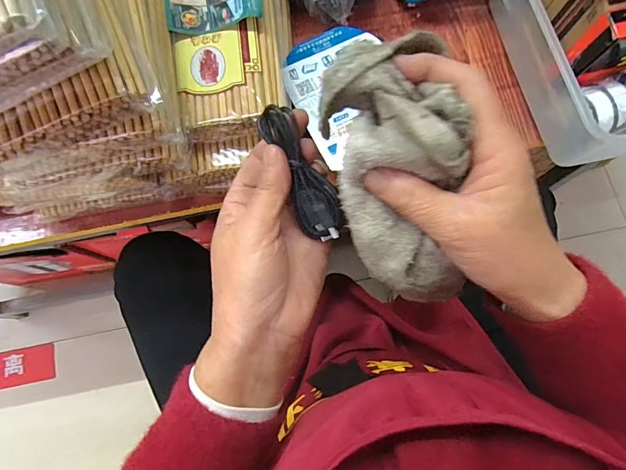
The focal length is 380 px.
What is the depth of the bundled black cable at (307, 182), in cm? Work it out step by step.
Endpoints: (272, 104), (331, 240)
Actual size ≈ 8.9 cm
Size in the image = √((331 - 272)² + (240 - 104)²) = 148 px
Depth = focal length × actual size / size in the image = 380 × 8.9 / 148 = 22.9 cm
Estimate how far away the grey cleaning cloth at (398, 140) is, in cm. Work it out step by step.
Endpoints: (369, 40), (447, 300)
Actual size ≈ 15.1 cm
Size in the image = √((447 - 369)² + (300 - 40)²) = 271 px
Depth = focal length × actual size / size in the image = 380 × 15.1 / 271 = 21.2 cm
